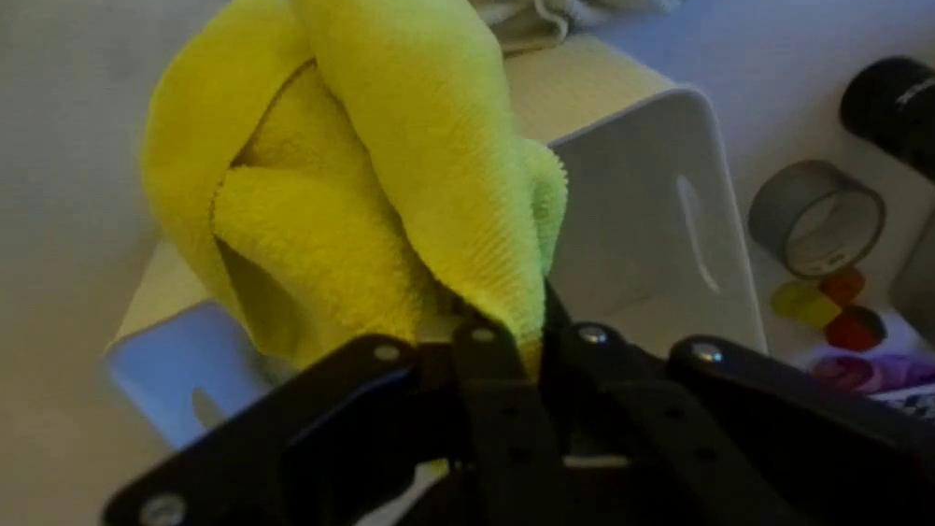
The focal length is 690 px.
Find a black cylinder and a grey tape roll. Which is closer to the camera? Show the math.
Black cylinder: at (905, 105), depth ≈ 50.0 cm
Grey tape roll: at (817, 214), depth ≈ 56.3 cm
Comparison: 50.0 < 56.3
Closer: black cylinder
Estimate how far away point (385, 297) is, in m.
0.15
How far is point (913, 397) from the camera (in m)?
0.70
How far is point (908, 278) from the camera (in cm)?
62.8
